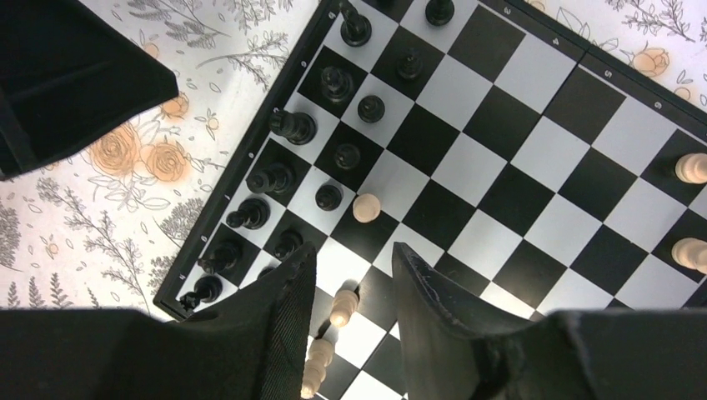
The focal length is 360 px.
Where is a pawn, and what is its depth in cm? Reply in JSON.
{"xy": [690, 167], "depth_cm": 18.9}
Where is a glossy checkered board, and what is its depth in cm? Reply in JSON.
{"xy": [518, 150], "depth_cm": 20.5}
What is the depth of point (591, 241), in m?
0.206
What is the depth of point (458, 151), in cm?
20.9
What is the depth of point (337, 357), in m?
0.233
